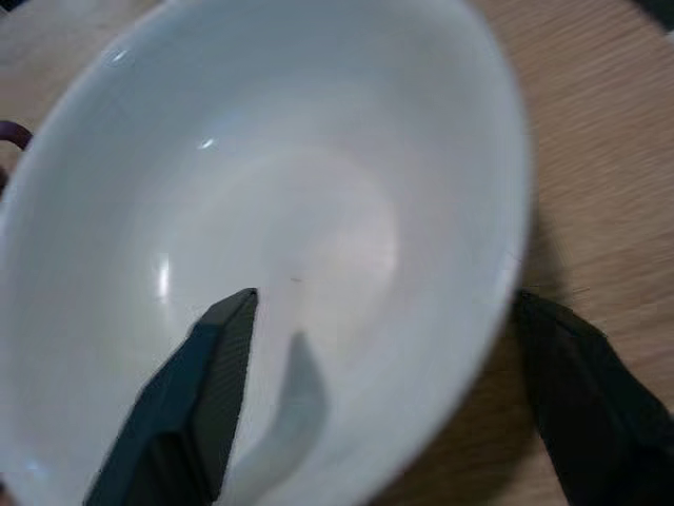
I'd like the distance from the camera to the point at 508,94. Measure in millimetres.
Approximately 84 mm.
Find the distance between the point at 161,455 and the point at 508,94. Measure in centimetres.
It's about 8.8 cm.
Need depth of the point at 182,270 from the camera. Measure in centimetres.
15.6 cm or so.
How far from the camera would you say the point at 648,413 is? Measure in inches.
The point at 648,413 sits about 2.6 in away.
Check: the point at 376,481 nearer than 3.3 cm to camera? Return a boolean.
False
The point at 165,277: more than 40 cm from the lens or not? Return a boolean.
False
